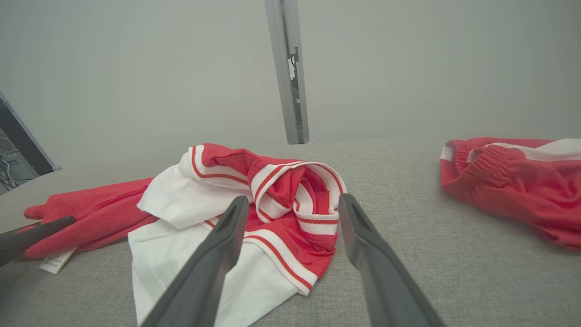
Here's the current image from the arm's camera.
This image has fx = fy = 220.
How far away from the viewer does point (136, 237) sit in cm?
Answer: 18.5
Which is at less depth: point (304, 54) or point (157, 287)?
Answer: point (157, 287)
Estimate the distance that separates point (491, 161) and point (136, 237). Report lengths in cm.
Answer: 29.7
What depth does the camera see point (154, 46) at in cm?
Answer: 57.8
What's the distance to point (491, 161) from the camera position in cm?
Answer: 17.5
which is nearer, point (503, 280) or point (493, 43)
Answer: point (503, 280)
